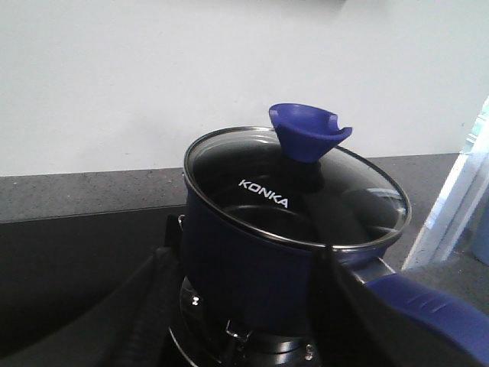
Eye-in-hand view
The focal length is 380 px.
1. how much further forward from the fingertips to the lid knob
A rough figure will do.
About 131 mm
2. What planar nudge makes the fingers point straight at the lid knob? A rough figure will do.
Right: 48 mm, up: 7 mm
